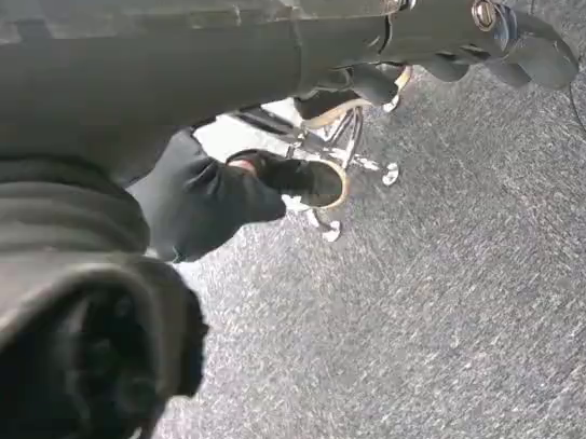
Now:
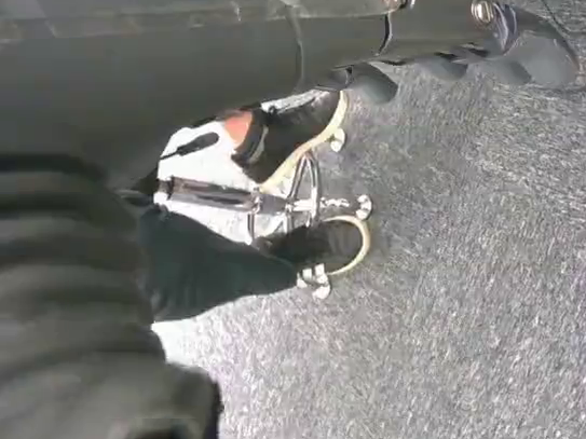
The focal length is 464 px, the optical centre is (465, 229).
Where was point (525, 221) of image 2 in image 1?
[519, 247]
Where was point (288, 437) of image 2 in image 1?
[263, 348]
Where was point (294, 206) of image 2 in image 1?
[330, 151]
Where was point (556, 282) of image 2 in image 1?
[525, 313]
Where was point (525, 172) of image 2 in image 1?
[537, 201]
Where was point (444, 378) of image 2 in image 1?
[402, 355]
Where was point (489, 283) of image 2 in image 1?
[469, 289]
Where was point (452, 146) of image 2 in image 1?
[485, 150]
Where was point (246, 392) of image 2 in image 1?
[243, 295]
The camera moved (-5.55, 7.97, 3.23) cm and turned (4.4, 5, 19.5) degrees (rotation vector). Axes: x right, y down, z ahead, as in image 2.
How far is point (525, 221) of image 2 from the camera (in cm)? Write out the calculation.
Same point in image 1: (519, 247)
Lens distortion: small
Corrected for the turn = (519, 247) rotated by (-4.4, -5, -19.5) degrees = (488, 270)
Disparity in y = 270 - 221 = 49 px
Pixels from centre = 270 - 229 = 41 px
Depth = (focal length * move down - pixels from centre * move ahead) / disparity = (464 * 7.97 - 41 * 3.23) / 49 = (3698.08 - 132.43) / 49 = 3565.65 / 49 = 72.8 cm
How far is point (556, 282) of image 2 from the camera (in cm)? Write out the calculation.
Same point in image 1: (525, 313)
Lens distortion: small
Corrected for the turn = (525, 313) rotated by (-4.4, -5, -19.5) degrees = (516, 330)
Disparity in y = 330 - 282 = 48 px
Pixels from centre = 330 - 229 = 101 px
Depth = (focal length * move down - pixels from centre * move ahead) / disparity = (464 * 7.97 - 101 * 3.23) / 48 = (3698.08 - 326.23) / 48 = 3371.85 / 48 = 70.2 cm
